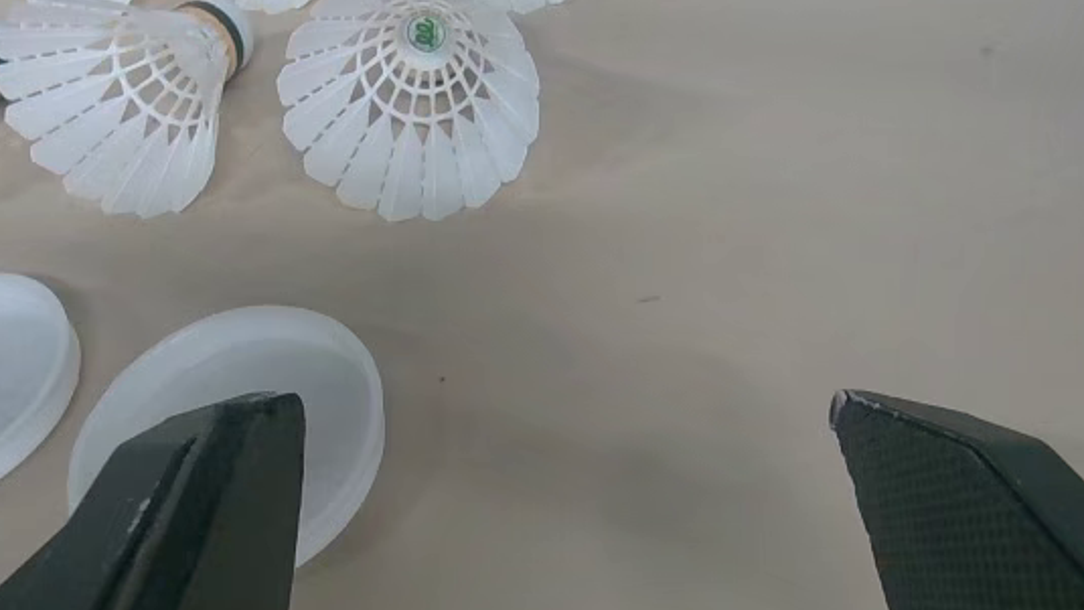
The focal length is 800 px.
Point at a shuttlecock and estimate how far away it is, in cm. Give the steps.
Position in the image: (412, 82)
Endpoints: (280, 95), (537, 95)
Size in the image = 537 − 280 = 257 px
True size ≈ 6.6 cm
Depth = focal length × true size ÷ size in the image = 800 × 6.6 ÷ 257 = 20.5 cm
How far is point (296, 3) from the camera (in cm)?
26.2
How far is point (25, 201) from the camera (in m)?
0.22
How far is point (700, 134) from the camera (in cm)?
18.9
